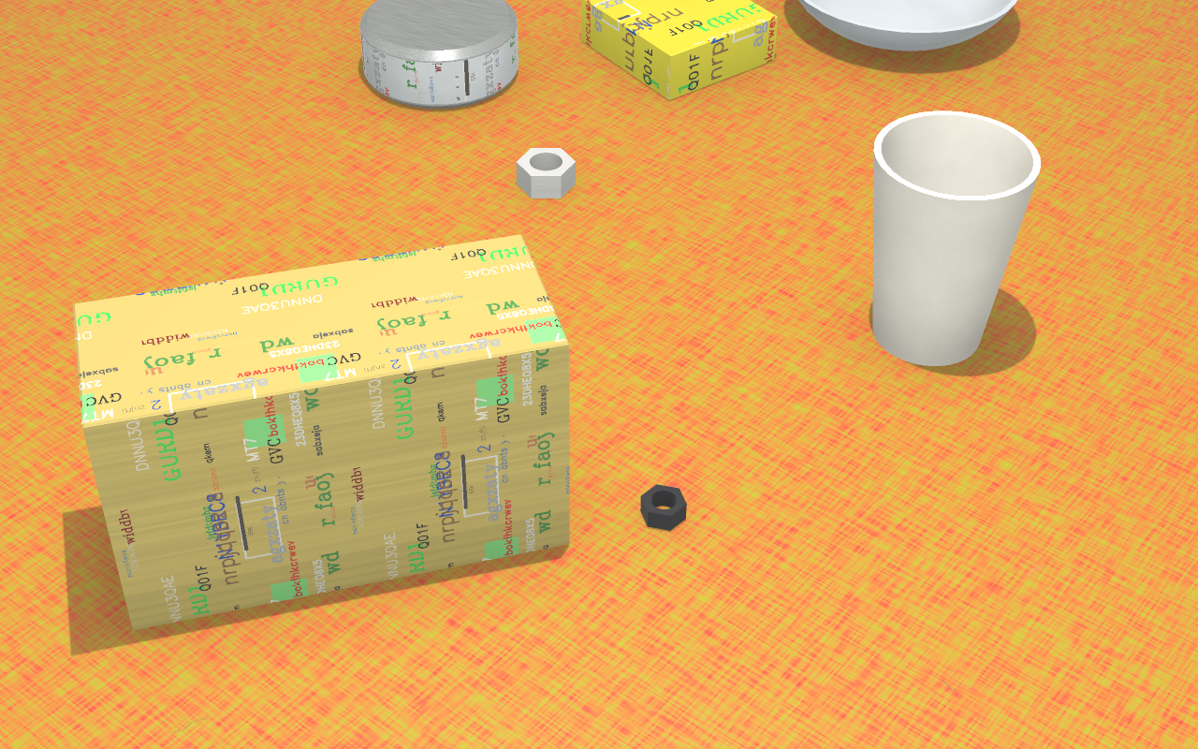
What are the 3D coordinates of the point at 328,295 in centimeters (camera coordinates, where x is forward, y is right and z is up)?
(61.3, -9.8, 2.9)

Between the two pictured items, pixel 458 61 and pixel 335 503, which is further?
pixel 458 61

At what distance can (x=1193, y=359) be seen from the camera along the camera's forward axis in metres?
0.750

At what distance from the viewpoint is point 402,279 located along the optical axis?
620 millimetres

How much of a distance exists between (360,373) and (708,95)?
1.304 feet

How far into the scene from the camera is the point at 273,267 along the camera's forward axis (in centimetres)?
79.5

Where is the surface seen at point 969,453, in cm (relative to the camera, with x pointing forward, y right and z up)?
(70.1, 15.3, -3.3)

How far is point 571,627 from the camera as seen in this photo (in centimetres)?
62.6

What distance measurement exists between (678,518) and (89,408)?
22.9cm

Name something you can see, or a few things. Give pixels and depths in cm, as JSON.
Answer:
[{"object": "can", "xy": [439, 51], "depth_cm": 88.3}, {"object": "cup", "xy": [943, 234], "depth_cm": 69.0}]

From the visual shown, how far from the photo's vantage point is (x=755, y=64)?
37.02 inches

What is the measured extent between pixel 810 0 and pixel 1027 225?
0.733ft

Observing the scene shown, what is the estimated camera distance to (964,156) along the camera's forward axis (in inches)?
28.93

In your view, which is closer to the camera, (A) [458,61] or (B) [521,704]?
(B) [521,704]

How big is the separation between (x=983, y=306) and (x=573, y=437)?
185 millimetres

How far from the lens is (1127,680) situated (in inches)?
23.99

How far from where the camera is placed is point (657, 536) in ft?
2.174

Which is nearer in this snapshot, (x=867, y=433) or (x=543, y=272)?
(x=867, y=433)
